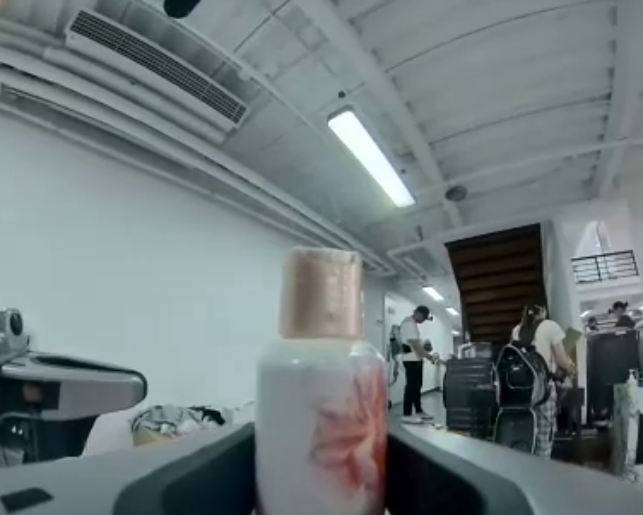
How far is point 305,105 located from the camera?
185.8 centimetres

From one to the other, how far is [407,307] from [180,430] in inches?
186.88

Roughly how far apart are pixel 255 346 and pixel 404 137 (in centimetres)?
231.0

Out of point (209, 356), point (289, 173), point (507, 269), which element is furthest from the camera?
point (507, 269)

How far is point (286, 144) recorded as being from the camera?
7.256 feet

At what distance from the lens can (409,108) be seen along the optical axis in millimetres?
1835

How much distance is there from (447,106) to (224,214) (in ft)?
6.893

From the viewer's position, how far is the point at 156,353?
5.381ft

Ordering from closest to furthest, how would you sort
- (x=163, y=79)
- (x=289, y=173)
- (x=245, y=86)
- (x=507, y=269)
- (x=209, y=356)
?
(x=163, y=79) < (x=245, y=86) < (x=209, y=356) < (x=289, y=173) < (x=507, y=269)

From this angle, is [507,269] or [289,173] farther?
[507,269]

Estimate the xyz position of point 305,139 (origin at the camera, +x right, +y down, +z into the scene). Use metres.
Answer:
(-0.138, -1.019, 2.163)

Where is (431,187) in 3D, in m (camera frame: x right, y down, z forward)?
(1.033, -0.678, 2.331)

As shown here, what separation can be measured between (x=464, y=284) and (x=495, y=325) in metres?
0.866

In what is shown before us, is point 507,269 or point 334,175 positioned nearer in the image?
point 334,175

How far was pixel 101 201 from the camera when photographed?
5.143 feet

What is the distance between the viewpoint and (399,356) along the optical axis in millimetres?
3479

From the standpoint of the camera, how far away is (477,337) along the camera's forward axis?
3817mm

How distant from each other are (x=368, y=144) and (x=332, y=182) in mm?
947

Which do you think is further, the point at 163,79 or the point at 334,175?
the point at 334,175

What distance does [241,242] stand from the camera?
2463 mm

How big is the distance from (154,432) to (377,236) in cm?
342.4

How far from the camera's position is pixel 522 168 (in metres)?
2.201

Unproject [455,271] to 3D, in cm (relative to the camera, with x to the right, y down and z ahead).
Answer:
(208.5, 17.6, 375.6)
